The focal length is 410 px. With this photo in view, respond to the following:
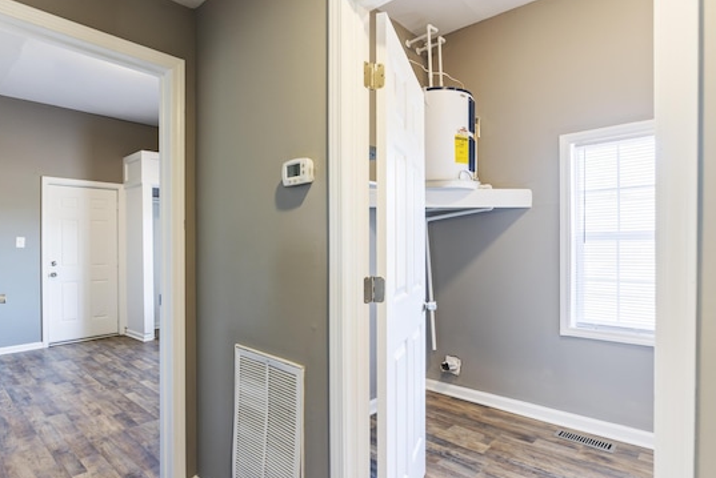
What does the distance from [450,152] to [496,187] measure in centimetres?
60

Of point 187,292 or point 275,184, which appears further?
point 187,292

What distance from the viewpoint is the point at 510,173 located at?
2.97 m

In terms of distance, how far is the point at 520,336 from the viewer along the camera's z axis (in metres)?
2.91

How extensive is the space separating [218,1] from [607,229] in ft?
8.66

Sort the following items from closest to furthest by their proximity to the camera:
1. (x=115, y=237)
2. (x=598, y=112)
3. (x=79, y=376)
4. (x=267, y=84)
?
(x=267, y=84) → (x=598, y=112) → (x=79, y=376) → (x=115, y=237)

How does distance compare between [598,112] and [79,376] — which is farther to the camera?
[79,376]

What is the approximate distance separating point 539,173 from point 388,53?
1798mm

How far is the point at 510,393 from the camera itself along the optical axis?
2.95 metres

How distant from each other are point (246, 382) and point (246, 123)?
113 centimetres

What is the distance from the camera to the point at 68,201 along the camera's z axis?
4.93 meters

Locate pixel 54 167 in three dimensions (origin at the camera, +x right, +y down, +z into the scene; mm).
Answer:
(-3603, -851, 4784)

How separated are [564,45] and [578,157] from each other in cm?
74

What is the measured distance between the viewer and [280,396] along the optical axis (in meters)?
1.58

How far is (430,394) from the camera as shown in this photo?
3.27 m

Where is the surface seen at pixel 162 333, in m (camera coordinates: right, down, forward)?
(-1.00, 0.48, 2.05)

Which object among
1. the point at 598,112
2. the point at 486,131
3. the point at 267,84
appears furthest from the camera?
the point at 486,131

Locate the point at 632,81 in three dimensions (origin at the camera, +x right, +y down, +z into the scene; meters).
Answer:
(1.64, -0.94, 2.47)

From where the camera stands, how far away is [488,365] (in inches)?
120

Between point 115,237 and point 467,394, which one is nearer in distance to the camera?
point 467,394

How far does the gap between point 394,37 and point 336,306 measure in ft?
3.33

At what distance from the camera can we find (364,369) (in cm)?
141

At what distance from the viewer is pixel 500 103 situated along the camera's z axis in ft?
9.88
